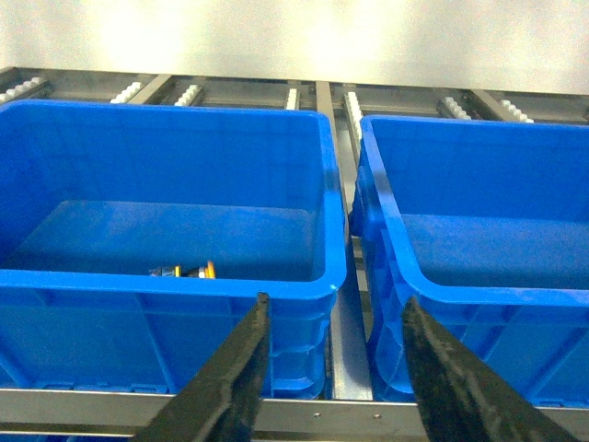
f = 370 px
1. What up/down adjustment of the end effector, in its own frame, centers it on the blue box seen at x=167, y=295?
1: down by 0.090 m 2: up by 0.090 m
1
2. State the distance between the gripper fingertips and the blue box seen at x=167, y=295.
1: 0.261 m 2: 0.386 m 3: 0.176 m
3
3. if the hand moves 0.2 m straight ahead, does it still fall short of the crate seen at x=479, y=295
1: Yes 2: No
2
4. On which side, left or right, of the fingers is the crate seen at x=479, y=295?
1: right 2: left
1
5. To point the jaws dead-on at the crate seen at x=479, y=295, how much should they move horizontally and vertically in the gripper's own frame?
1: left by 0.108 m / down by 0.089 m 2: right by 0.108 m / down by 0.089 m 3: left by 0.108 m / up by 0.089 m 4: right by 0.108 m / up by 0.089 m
2
